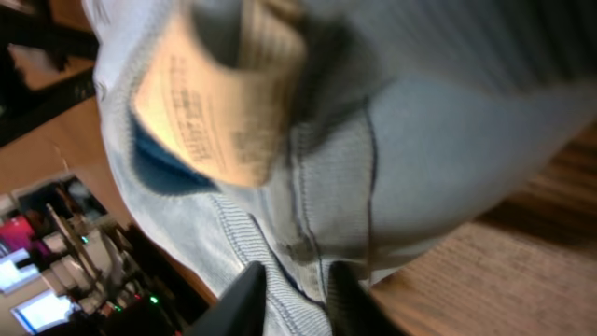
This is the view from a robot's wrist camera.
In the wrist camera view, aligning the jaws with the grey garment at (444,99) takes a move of 0.033 m right and 0.057 m up.
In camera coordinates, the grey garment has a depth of 0.067 m.
